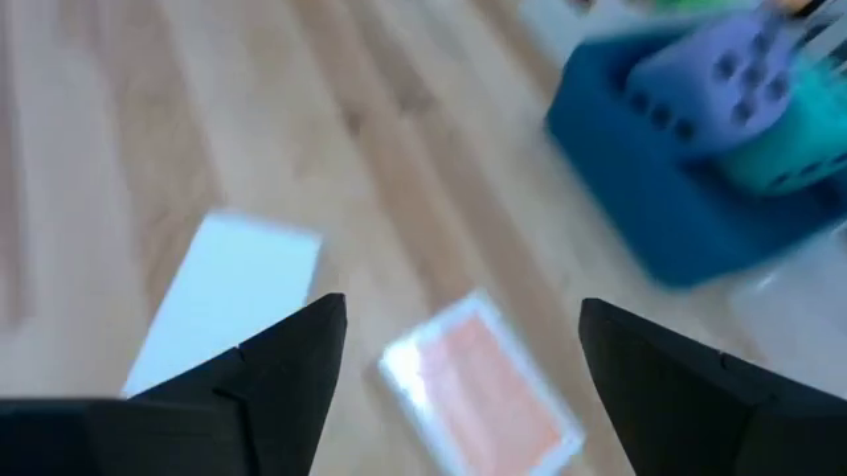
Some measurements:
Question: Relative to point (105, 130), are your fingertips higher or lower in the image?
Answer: lower

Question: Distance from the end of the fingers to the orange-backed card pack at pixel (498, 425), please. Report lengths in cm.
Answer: 12.2 cm

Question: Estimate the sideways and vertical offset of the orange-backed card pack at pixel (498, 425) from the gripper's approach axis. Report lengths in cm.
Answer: 2.4 cm to the right, 10.0 cm down

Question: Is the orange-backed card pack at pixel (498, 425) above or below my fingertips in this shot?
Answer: below

